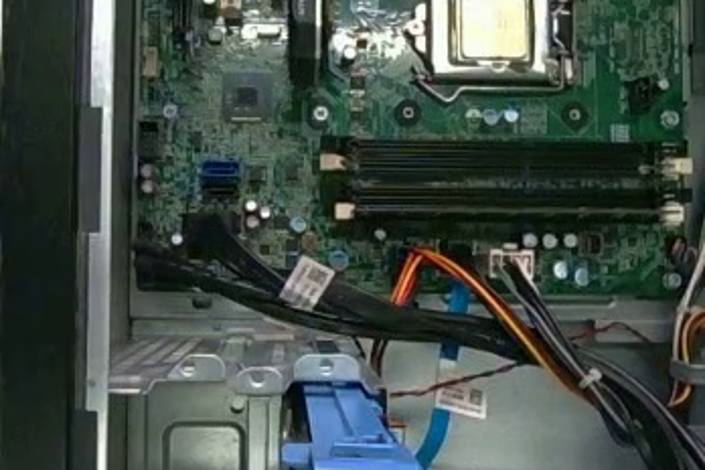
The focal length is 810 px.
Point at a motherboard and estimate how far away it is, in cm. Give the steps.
Pixel: (412, 31)
Opposite edges: (142, 14), (680, 30)
Span in pixels = √((680 − 142)² + (30 − 14)²) = 538 px
Physical span ≈ 24.6 cm
Distance = focal length × physical span ÷ span in pixels = 810 × 24.6 ÷ 538 = 37.0 cm
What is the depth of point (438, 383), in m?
0.31
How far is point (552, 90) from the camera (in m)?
0.36
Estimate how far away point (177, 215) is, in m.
0.35
